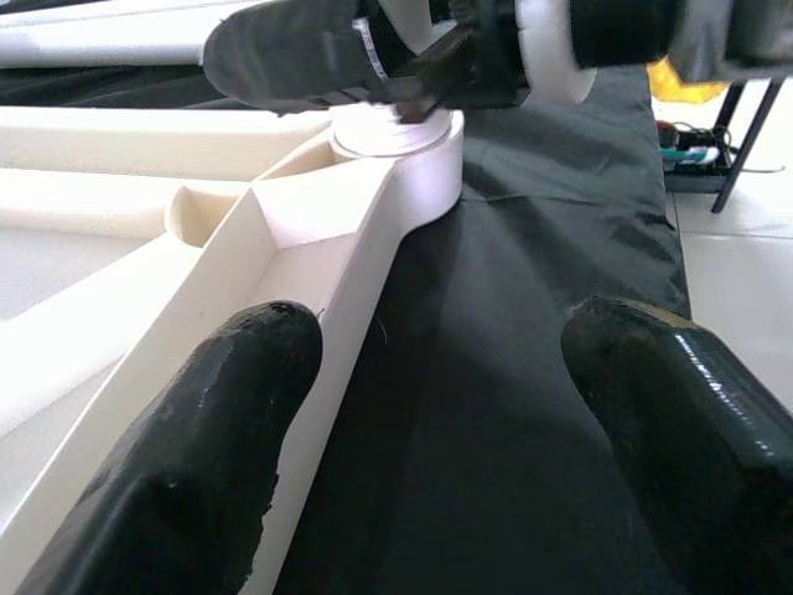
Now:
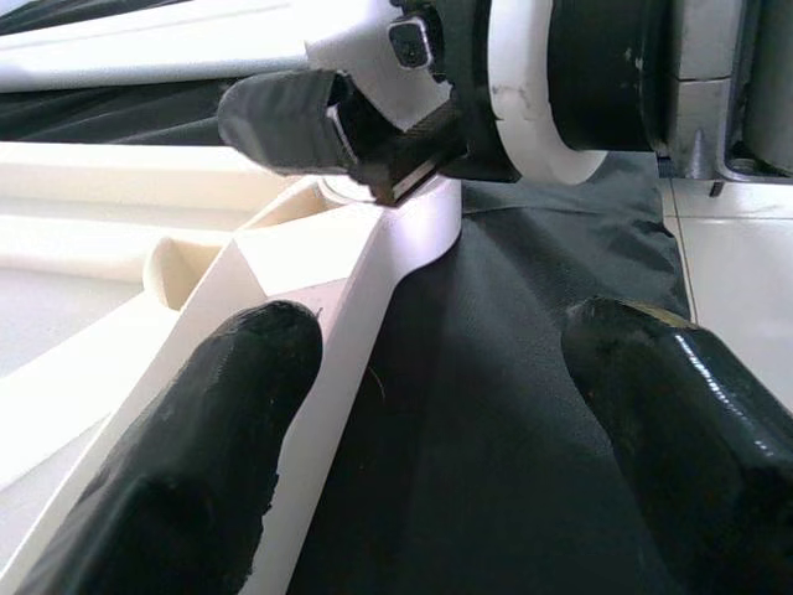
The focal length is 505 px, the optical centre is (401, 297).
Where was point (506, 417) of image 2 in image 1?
[502, 392]
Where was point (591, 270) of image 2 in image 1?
[592, 257]
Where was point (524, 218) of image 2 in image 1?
[528, 207]
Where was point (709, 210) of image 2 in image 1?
[711, 225]
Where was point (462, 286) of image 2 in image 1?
[465, 268]
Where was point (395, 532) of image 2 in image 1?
[389, 496]
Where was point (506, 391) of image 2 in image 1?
[503, 367]
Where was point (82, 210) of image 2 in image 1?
[93, 179]
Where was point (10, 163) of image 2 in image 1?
[25, 129]
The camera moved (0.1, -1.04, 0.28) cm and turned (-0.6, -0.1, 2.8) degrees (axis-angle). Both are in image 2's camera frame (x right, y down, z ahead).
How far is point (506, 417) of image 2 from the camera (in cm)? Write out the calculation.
In image 1: (502, 392)
Lens distortion: small
Without the rotation = (502, 392) rotated by (0.6, 0.1, -2.8) degrees = (507, 382)
Disparity in y = 382 - 417 = -35 px
Pixels from centre = 382 - 297 = 85 px
Depth = (focal length * move down - pixels from centre * move ahead) / disparity = (505 * (-1.04) - 85 * 0.28) / (-35) = (-525.2 - 23.8) / (-35) = -549 / (-35) = 15.7 cm
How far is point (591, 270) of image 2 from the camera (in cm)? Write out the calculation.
In image 1: (592, 257)
Lens distortion: small
Without the rotation = (592, 257) rotated by (0.6, 0.1, -2.8) degrees = (591, 242)
Disparity in y = 242 - 270 = -28 px
Pixels from centre = 242 - 297 = -55 px
Depth = (focal length * move down - pixels from centre * move ahead) / disparity = (505 * (-1.04) - (-55) * 0.28) / (-28) = (-525.2 - (-15.4)) / (-28) = -509.8 / (-28) = 18.2 cm
